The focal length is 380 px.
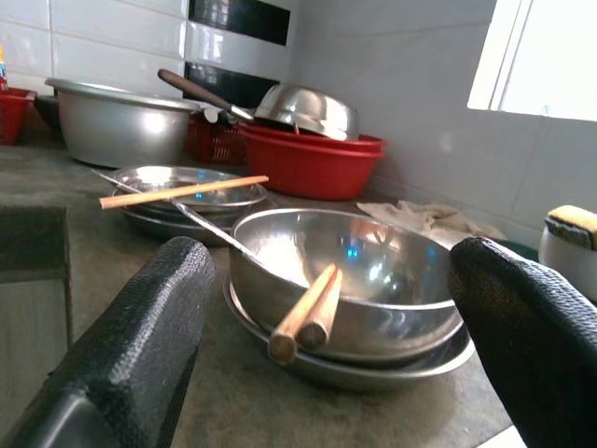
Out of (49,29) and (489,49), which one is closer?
(489,49)

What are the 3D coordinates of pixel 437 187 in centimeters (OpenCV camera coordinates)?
(25.4, -6.0, 69.3)

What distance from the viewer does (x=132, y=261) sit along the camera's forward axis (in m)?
0.320

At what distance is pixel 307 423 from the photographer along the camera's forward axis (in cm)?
18.4

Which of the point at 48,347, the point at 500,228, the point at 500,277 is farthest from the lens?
the point at 500,228

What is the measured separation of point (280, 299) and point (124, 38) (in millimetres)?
928

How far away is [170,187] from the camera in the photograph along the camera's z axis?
1.446 feet

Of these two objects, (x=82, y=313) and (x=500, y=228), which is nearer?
(x=82, y=313)

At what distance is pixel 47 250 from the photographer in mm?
430

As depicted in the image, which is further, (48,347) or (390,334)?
(48,347)

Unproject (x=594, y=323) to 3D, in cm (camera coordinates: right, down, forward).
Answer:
(4.8, 1.7, 6.1)

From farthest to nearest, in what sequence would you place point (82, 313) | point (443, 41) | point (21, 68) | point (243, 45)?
point (243, 45) → point (21, 68) → point (443, 41) → point (82, 313)

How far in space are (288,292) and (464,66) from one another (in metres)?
0.634

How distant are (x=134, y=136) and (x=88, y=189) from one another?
0.138m

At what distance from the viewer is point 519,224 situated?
1.863 ft

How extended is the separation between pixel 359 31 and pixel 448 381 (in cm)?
81.9

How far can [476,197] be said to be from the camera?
2.061ft

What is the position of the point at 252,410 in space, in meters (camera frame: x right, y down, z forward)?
(-0.023, 0.095, 0.186)

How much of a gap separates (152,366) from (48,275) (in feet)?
1.543

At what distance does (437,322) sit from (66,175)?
55.2cm

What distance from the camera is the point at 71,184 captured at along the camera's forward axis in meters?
0.507

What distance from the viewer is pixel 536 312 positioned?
0.067 metres

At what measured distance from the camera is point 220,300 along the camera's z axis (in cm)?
28.0
